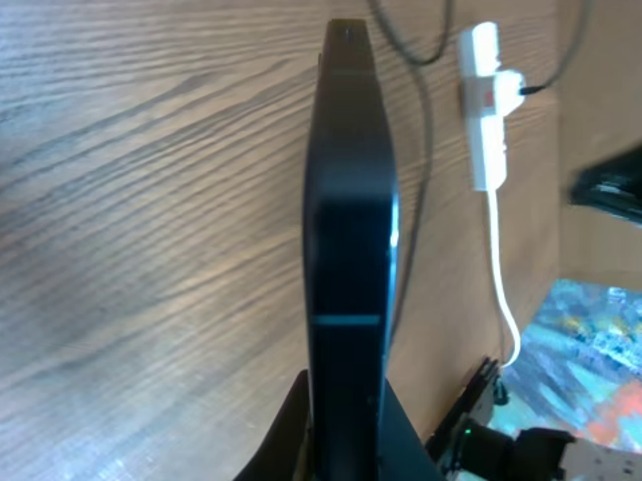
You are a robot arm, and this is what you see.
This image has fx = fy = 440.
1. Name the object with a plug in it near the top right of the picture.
A power strip
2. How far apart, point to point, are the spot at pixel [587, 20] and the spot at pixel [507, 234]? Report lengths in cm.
42 cm.
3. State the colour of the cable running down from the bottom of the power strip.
The cable is white.
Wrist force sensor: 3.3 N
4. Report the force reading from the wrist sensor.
3.3 N
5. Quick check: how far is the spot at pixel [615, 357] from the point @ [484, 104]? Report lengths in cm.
80 cm.
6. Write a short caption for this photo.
Wood-grain surface with a white power strip
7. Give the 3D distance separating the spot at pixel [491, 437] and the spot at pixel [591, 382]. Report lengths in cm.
67 cm.
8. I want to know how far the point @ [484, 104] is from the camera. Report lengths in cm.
51 cm.
